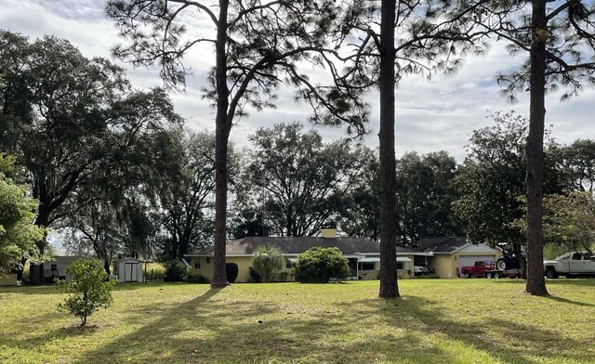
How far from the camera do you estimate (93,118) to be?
83.7ft

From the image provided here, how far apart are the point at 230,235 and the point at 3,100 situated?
88.3ft

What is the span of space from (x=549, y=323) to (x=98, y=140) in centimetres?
2347

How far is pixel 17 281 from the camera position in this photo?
102 ft

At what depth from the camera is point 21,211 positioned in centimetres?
841

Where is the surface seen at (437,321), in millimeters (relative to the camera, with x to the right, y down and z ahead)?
(2244, 2244, 8258)

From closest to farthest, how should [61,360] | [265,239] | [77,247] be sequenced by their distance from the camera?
[61,360]
[265,239]
[77,247]

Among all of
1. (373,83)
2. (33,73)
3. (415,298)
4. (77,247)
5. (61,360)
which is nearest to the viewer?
(61,360)

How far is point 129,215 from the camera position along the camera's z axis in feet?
94.3

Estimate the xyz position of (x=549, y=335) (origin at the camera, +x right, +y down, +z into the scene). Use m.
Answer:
(3.42, 2.09, 6.98)

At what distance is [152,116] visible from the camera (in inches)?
1092

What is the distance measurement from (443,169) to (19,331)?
46.0 meters

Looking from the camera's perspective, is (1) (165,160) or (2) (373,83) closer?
(2) (373,83)

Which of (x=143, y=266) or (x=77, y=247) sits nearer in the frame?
(x=143, y=266)

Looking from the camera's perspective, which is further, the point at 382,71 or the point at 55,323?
the point at 382,71

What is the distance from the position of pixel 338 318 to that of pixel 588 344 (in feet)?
12.2

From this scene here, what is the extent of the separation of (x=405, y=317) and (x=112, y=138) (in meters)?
22.0

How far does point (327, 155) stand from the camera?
159ft

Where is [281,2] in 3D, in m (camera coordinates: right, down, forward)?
(-0.53, -5.82, 16.66)

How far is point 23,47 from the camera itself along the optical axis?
24.9 m

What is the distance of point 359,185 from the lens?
165 feet

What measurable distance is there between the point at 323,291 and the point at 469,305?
6652 millimetres

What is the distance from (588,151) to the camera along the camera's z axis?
4409 centimetres
